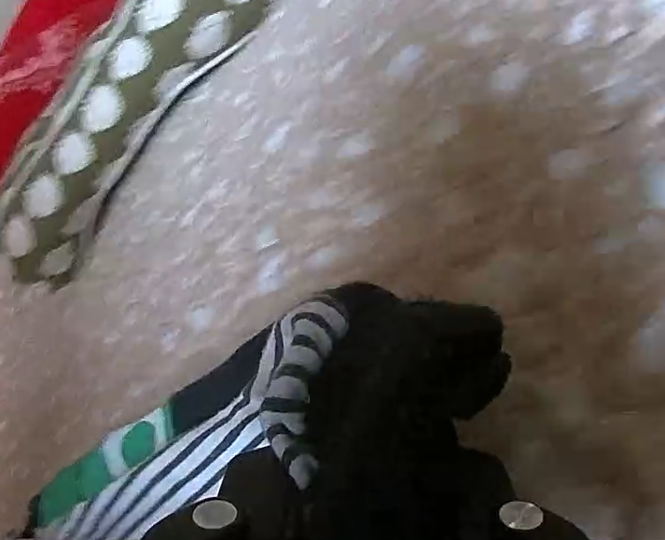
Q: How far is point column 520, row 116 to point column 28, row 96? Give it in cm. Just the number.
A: 89.7
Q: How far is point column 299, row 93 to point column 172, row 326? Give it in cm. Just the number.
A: 13.2
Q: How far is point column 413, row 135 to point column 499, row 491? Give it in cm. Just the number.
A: 12.6
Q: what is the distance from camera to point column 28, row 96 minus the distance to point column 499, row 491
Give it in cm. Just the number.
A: 73.2
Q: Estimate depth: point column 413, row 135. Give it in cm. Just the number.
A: 18.1
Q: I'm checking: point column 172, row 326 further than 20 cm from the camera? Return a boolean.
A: true
